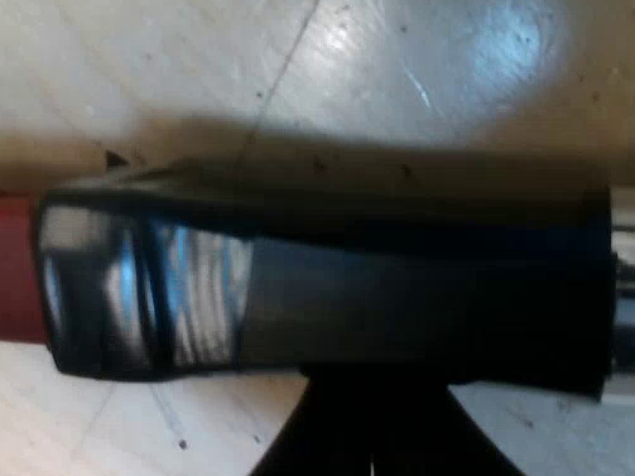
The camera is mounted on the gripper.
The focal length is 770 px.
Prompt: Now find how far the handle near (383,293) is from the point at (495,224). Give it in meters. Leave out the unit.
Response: 0.015

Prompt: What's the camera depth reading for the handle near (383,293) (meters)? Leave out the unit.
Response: 0.090

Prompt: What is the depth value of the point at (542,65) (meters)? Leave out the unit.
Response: 0.093

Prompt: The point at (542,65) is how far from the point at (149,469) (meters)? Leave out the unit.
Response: 0.102

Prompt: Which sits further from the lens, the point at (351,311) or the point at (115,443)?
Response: point at (115,443)

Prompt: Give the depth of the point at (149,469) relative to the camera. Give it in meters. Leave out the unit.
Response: 0.146

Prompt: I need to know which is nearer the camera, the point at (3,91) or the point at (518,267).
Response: point at (518,267)

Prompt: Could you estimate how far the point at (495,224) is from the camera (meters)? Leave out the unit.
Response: 0.088

